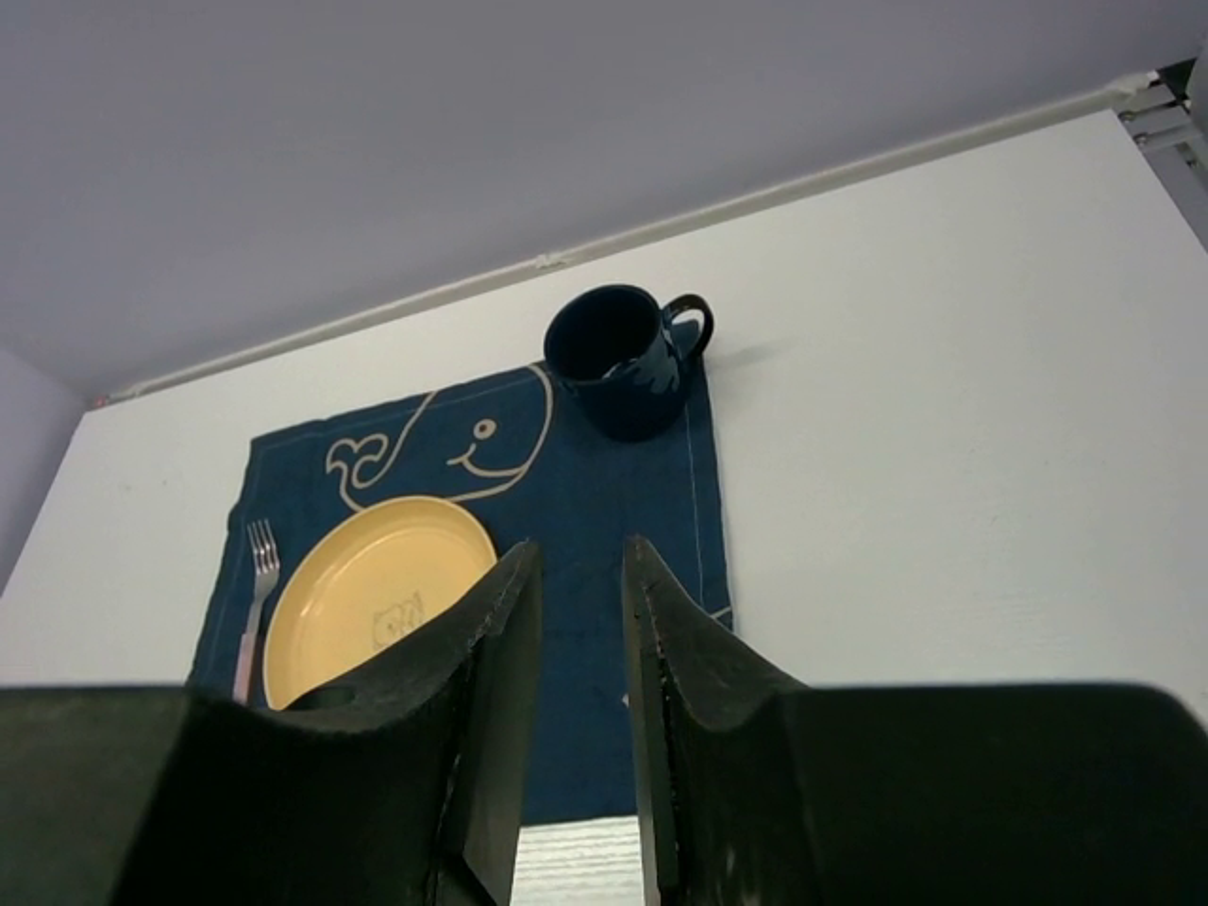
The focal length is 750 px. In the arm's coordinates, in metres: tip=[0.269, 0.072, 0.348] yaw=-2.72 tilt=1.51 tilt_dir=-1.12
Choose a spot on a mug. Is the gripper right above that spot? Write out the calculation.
Mug: at (593, 348)
Spot straight below the gripper: (825, 829)
Offset right in the image ≈ -0.108 m
Offset up in the image ≈ 0.332 m
Image right, in the arm's axes = (cos(yaw), sin(yaw)) = (cos(-2.72), sin(-2.72)) = (-0.912, -0.409)
Image up, in the arm's axes = (-sin(yaw), cos(yaw)) = (0.409, -0.912)
Move = offset right × image right + offset up × image up = -0.108 × (-0.912, -0.409) + 0.332 × (0.409, -0.912) = (0.234, -0.259) m
Target = tip + move = (0.269, 0.072) + (0.234, -0.259) = (0.503, -0.187) m
Distance to move = √(0.234² + (-0.259)²) = 0.349 m
Lined up (within 0.02 m)? 0.349 ≥ 0.02, so no
